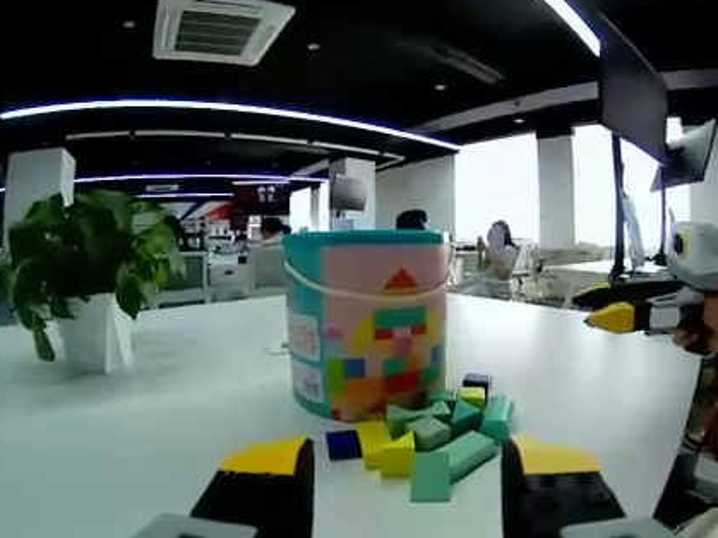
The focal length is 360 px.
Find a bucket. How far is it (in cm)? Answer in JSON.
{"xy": [365, 288], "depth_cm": 34.7}
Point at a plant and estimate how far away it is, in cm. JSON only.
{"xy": [107, 244], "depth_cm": 38.3}
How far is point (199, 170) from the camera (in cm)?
565.3
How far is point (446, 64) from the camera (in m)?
3.35
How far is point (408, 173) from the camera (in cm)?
636.5
